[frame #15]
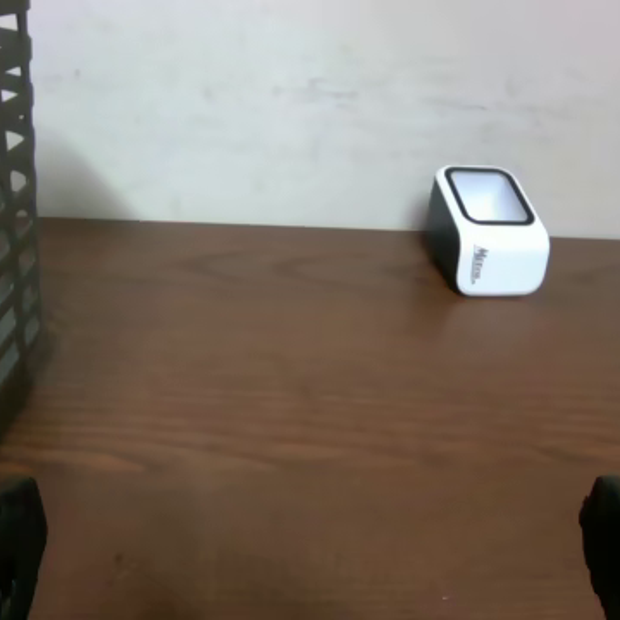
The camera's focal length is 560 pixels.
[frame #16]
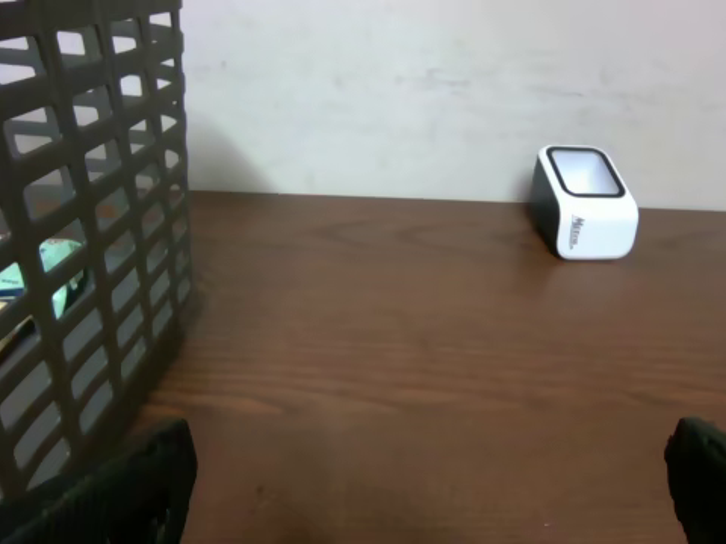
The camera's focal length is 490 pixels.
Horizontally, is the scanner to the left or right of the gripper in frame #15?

right

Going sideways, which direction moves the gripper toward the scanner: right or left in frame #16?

right

